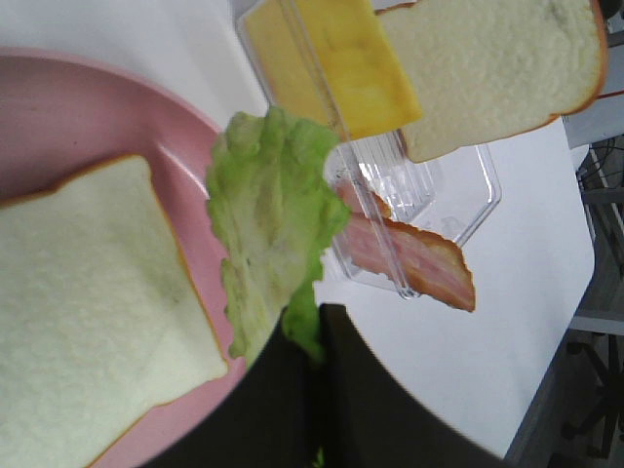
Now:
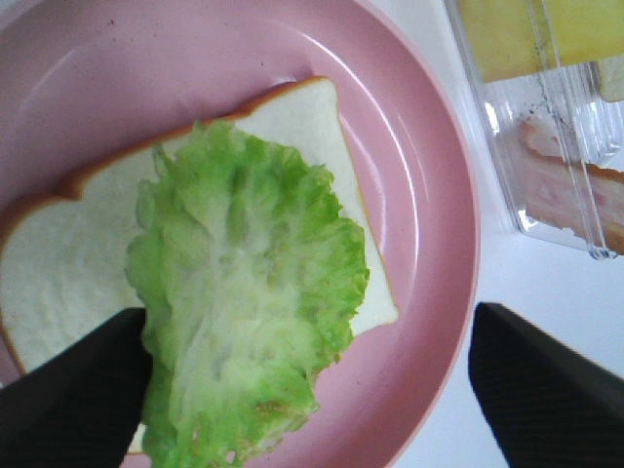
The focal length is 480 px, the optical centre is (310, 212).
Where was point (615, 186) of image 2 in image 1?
[406, 236]
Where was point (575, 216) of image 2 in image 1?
[384, 263]
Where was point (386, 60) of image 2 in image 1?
[197, 138]
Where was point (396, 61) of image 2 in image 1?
[206, 139]
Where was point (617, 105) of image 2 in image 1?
[425, 165]
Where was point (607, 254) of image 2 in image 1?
[412, 294]
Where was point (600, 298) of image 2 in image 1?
[431, 332]
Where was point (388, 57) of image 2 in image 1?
[198, 135]
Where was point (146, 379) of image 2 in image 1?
on the gripper
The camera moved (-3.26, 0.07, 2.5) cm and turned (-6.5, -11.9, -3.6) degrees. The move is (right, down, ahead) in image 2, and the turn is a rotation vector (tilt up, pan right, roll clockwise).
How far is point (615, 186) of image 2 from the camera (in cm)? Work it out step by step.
Same point in image 1: (406, 236)
Lens distortion: small
Corrected for the turn = (406, 236) rotated by (6.5, 11.9, 3.6) degrees = (516, 191)
Disparity in x = 516 - 615 = -99 px
Pixels from centre = 516 - 310 = 206 px
Depth = (focal length * move right - pixels from centre * move ahead) / disparity = (480 * (-3.26) - 206 * 2.5) / (-99) = (-1564.8 - 515) / (-99) = -2079.8 / (-99) = 21.0 cm
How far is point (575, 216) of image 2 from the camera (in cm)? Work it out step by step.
Same point in image 1: (384, 263)
Lens distortion: small
Corrected for the turn = (384, 263) rotated by (6.5, 11.9, 3.6) degrees = (488, 218)
Disparity in x = 488 - 575 = -87 px
Pixels from centre = 488 - 310 = 178 px
Depth = (focal length * move right - pixels from centre * move ahead) / disparity = (480 * (-3.26) - 178 * 2.5) / (-87) = (-1564.8 - 445) / (-87) = -2009.8 / (-87) = 23.1 cm
